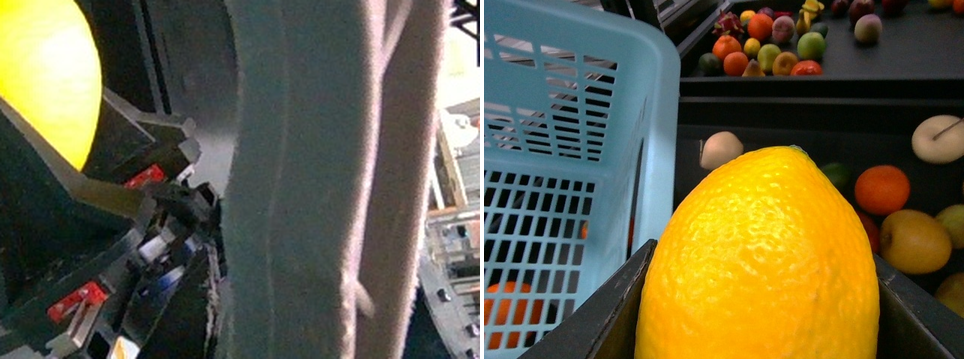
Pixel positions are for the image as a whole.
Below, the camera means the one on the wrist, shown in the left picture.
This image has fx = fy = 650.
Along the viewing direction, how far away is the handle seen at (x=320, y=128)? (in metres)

0.057 m

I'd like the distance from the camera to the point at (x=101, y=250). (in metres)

0.186 m

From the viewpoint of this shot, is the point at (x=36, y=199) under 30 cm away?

yes

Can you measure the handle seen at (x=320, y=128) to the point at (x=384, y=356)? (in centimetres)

2.2 cm

